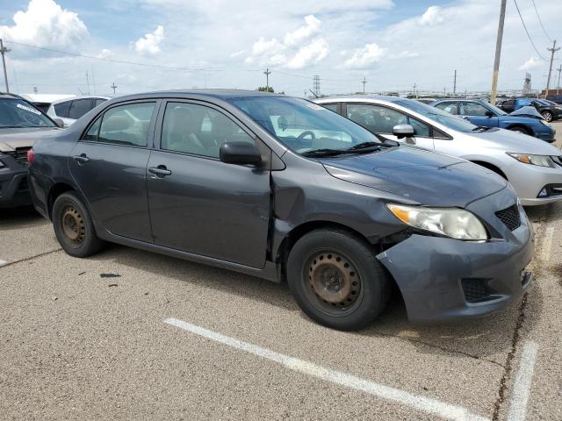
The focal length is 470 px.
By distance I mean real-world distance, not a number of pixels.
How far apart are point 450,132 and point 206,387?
187 inches

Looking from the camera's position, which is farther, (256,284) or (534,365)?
(256,284)

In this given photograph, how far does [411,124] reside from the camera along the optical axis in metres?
6.22

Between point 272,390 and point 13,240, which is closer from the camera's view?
point 272,390

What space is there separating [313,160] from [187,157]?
1.08m

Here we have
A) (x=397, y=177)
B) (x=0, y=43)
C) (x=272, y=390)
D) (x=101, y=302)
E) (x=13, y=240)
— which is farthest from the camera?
(x=0, y=43)

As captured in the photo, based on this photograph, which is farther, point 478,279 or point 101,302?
point 101,302

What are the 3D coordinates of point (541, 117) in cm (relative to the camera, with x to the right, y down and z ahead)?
(820, -292, 1485)

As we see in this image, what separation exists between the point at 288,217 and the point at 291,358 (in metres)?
0.92

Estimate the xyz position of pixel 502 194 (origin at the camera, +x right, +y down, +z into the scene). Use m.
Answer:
(1.53, -0.11, 3.25)

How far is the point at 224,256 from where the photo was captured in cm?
358

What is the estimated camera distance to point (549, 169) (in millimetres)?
5609

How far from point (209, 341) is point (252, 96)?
2035 mm

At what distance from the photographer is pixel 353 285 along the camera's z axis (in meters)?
3.04

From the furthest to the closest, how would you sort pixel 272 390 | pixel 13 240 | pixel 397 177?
pixel 13 240, pixel 397 177, pixel 272 390

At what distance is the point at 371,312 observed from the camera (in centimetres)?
298

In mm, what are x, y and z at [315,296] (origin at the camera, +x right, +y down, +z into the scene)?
(237, 590, 3215)

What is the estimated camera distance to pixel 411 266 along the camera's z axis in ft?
9.12

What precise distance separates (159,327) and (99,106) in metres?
2.40

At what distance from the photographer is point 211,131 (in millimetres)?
3705

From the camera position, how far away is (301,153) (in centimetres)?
332

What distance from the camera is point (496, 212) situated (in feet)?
9.85

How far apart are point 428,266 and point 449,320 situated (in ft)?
1.19
